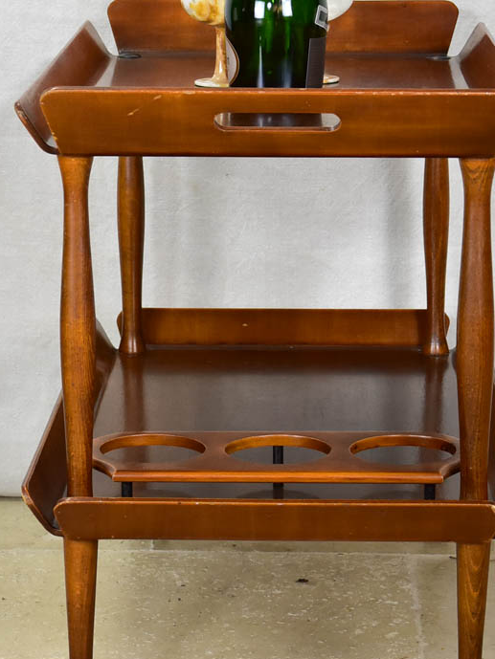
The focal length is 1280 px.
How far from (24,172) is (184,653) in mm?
879

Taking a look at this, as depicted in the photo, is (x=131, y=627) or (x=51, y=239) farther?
(x=51, y=239)

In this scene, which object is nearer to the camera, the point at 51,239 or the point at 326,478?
the point at 326,478

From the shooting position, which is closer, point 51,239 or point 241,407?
point 241,407

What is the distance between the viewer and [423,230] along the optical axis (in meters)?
2.08

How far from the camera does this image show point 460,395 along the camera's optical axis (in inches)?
59.0

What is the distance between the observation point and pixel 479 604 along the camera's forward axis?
61.7 inches

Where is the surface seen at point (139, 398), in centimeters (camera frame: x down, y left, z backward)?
(10, 15, -182)

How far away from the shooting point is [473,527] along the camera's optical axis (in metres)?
1.51

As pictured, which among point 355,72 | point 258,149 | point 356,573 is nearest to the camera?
point 258,149

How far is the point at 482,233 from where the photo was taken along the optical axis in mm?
1447

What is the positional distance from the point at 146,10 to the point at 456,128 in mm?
711

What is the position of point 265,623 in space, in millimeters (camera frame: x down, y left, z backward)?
(439, -27, -1923)

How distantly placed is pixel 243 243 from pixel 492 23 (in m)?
0.57

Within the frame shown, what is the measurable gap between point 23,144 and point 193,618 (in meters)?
0.86

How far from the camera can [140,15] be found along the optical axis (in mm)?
1924

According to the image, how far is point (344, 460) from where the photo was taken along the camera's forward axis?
62.7 inches

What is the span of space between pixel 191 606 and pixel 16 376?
593mm

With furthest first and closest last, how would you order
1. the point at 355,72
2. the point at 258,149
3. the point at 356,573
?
the point at 356,573 > the point at 355,72 > the point at 258,149

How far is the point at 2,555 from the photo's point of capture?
7.05 feet

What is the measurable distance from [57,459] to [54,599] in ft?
1.23

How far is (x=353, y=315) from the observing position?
6.58 feet

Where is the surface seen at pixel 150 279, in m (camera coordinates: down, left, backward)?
(-0.09, 0.17, -2.28)
